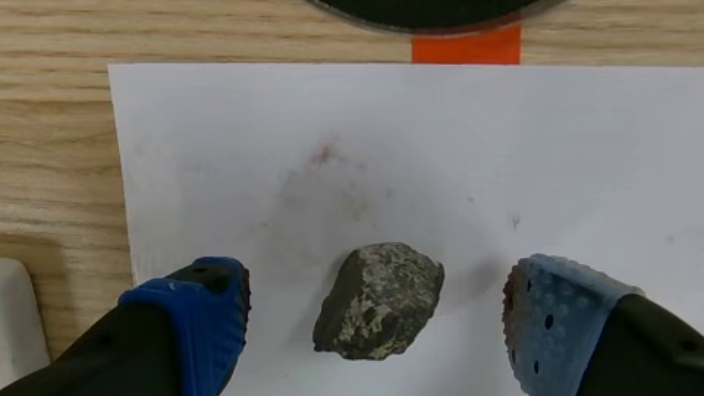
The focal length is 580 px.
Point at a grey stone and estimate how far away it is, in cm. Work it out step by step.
Position in the image: (382, 301)
Opposite edges: (335, 284), (422, 328)
Apparent size = sqrt((422 - 335)^2 + (328 - 284)^2) = 97 px
Physical size ≈ 1.9 cm
Distance from the camera = focal length * physical size / apparent size = 580 * 1.9 / 97 = 11.4 cm
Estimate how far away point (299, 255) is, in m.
0.123
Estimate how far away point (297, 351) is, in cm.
13.2
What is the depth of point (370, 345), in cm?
10.4
